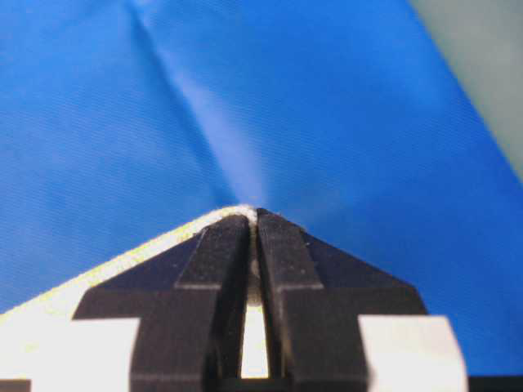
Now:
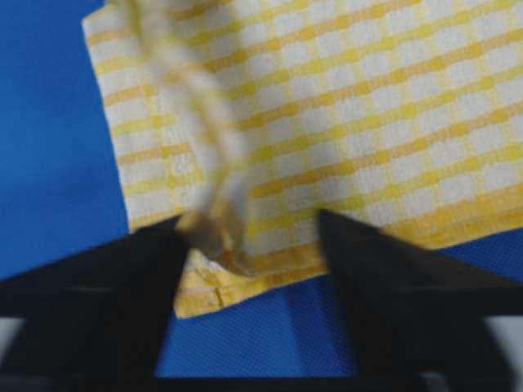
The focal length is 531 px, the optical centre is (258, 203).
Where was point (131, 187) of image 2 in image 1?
out of view
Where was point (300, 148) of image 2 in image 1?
out of view
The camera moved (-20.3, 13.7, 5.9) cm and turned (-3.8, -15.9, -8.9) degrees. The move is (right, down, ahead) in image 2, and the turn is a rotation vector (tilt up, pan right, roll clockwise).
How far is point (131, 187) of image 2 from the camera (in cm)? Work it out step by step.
In image 1: out of view, so can't triangulate
Depth by eye ≈ 20.1 cm
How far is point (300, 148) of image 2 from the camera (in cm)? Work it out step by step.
In image 1: out of view, so can't triangulate
Depth by eye ≈ 18.5 cm
